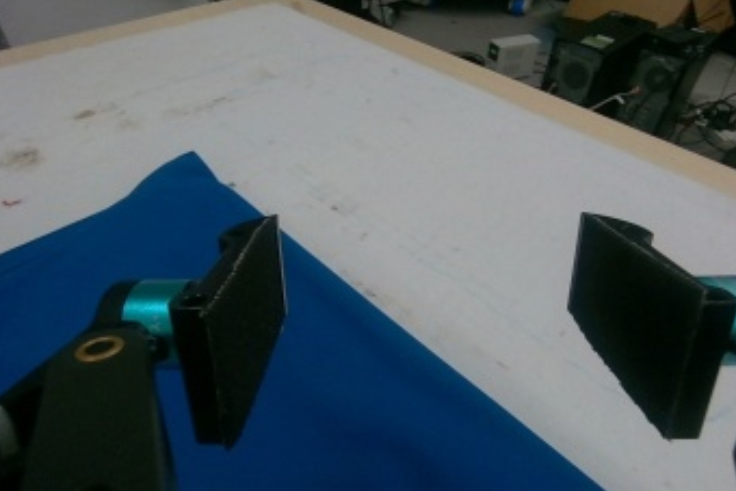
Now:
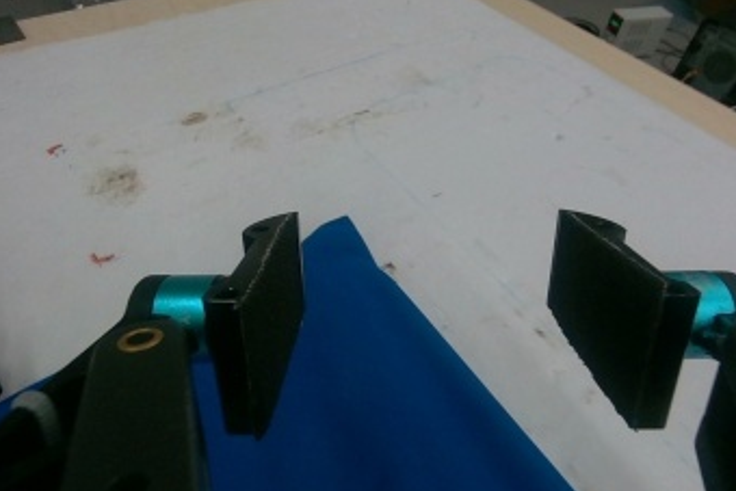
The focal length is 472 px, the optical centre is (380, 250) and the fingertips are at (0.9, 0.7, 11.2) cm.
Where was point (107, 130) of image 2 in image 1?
[11, 128]
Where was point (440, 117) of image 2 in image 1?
[280, 97]
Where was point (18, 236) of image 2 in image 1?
out of view
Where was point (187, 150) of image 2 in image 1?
[79, 134]
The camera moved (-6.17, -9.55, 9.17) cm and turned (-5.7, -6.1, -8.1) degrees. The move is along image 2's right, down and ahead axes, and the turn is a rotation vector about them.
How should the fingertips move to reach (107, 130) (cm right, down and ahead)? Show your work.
Match in image 1: (11, 128)
Lens distortion: small
Corrected for the turn = (11, 128) rotated by (5.7, 6.1, 8.1) degrees = (98, 41)
Disparity in y = 41 - 130 = -89 px
Pixels from centre = 41 - 250 = -209 px
Depth = (focal length * move down - pixels from centre * move ahead) / disparity = (472 * (-9.55) - (-209) * 9.17) / (-89) = (-4507.6 - (-1916.53)) / (-89) = -2591.07 / (-89) = 29.1 cm
Right of the camera: about -17.0 cm
Down from the camera: about -7.4 cm
From the fingertips = (right, down, depth) - fingertips = (-17.0, -7.4, 29.1) - (0.9, 0.7, 11.2) = (-17.9, -8.1, 17.9) cm
Would closing now pinch that exact spot? no
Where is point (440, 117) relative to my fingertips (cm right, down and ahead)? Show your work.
Match in image 1: (280, 97)
Lens distortion: small
Corrected for the turn = (280, 97) rotated by (5.7, 6.1, 8.1) degrees = (355, 36)
Disparity in x = 355 - 440 = -85 px
Pixels from centre = 355 - 380 = -25 px
Depth = (focal length * move right - pixels from centre * move ahead) / disparity = (472 * (-6.17) - (-25) * 9.17) / (-85) = (-2912.24 - (-229.25)) / (-85) = -2682.99 / (-85) = 31.6 cm
Right of the camera = (x - centre x) * depth / focal length = (440 - 380) * 31.6 / 472 = 4.0 cm
Down from the camera = (y - centre y) * depth / focal length = (117 - 250) * 31.6 / 472 = -8.9 cm
From the fingertips = (right, down, depth) - fingertips = (4.0, -8.9, 31.6) - (0.9, 0.7, 11.2) = (3.1, -9.6, 20.4) cm
Would closing now pinch that exact spot? no
